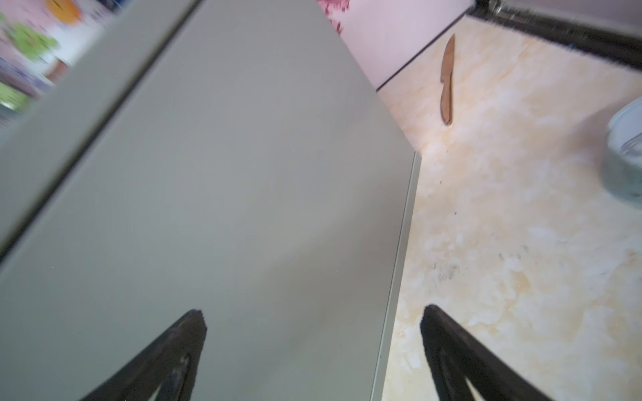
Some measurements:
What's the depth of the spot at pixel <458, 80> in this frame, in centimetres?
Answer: 39.0 cm.
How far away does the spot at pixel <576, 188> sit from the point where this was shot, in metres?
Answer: 0.228 m.
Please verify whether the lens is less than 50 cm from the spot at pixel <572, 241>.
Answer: Yes.
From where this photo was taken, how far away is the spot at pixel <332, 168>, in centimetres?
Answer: 22.3 cm.
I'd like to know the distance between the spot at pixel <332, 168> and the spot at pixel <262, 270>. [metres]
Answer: 0.111 m.
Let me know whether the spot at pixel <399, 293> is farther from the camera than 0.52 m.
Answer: No.
